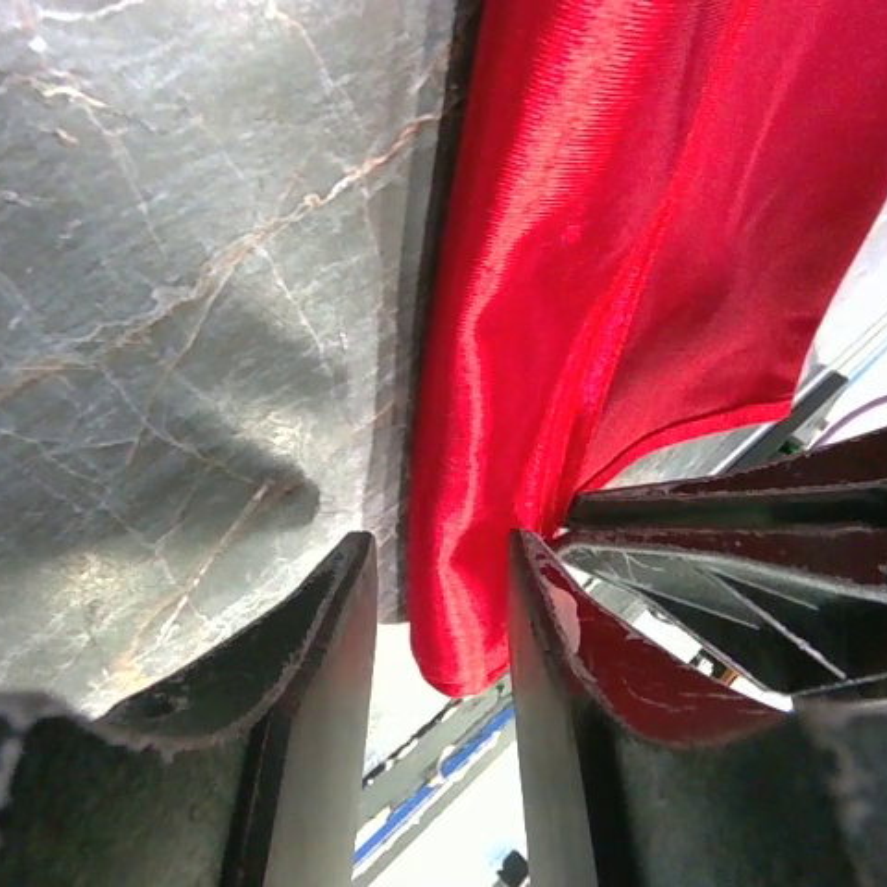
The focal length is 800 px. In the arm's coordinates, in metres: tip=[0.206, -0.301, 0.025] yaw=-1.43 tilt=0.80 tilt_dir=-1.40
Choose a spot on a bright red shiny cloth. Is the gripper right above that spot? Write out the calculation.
Bright red shiny cloth: at (688, 130)
Going straight down, the gripper lands at: (373, 493)
Offset right in the image ≈ 0.069 m
Offset up in the image ≈ 0.054 m
Image right, in the arm's axes = (cos(yaw), sin(yaw)) = (cos(-1.43), sin(-1.43)) = (0.140, -0.990)
Image up, in the arm's axes = (-sin(yaw), cos(yaw)) = (0.990, 0.140)
Move = offset right * image right + offset up * image up = 0.069 * (0.140, -0.990) + 0.054 * (0.990, 0.140) = (0.063, -0.061) m
Goal = tip + move = (0.206, -0.301) + (0.063, -0.061) = (0.269, -0.362) m
Length of the move = sqrt(0.063^2 + (-0.061)^2) = 0.088 m
Lined up (within 0.02 m)? 0.088 >= 0.02, so no
